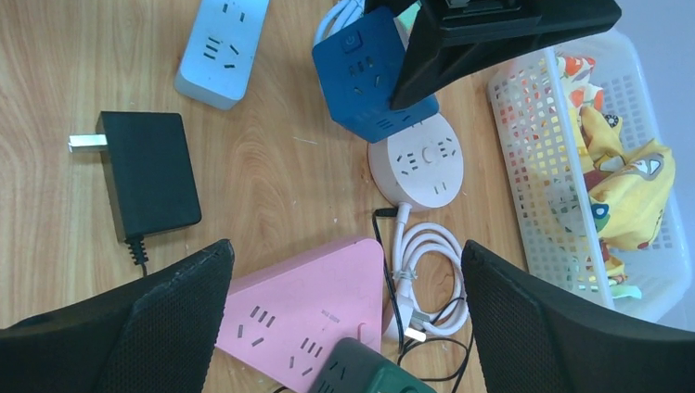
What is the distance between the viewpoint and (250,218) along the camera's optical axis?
0.975ft

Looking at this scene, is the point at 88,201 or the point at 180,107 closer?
the point at 88,201

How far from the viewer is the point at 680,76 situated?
53.6cm

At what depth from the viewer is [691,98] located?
525mm

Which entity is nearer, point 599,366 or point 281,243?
point 599,366

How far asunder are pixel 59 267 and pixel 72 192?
0.044m

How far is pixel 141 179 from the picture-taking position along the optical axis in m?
0.232

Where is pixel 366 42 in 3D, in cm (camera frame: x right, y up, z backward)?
(1.2, 9.6, -24.9)

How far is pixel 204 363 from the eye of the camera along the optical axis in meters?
0.125

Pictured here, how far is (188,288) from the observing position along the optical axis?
0.372 feet

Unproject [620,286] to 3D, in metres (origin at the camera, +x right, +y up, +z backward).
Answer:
(0.320, -0.106, -0.452)

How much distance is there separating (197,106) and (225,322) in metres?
0.152

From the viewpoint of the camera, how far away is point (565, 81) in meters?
0.516

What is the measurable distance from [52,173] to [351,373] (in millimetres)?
211

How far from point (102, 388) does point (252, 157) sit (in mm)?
240

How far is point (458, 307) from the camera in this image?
39.5 cm

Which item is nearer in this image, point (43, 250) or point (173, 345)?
point (173, 345)

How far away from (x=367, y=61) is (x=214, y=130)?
4.86 inches

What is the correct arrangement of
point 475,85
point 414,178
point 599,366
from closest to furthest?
1. point 599,366
2. point 414,178
3. point 475,85

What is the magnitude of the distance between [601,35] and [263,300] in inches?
20.53

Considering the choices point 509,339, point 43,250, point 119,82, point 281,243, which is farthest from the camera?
point 281,243

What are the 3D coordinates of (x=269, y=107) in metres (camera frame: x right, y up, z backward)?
(-0.062, 0.071, -0.322)

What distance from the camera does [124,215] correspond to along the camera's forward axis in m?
0.223
